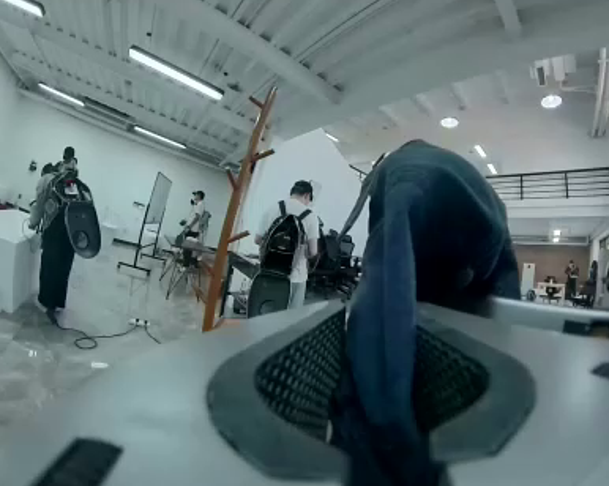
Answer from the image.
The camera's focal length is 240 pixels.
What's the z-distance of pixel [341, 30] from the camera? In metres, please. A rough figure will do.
1.5m

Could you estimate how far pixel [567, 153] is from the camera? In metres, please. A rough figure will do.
3.6m

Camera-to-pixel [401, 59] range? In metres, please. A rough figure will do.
1.6m

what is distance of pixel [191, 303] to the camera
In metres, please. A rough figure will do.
3.6m

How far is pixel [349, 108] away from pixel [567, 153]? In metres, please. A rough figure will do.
6.5m

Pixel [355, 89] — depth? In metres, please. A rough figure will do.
2.1m

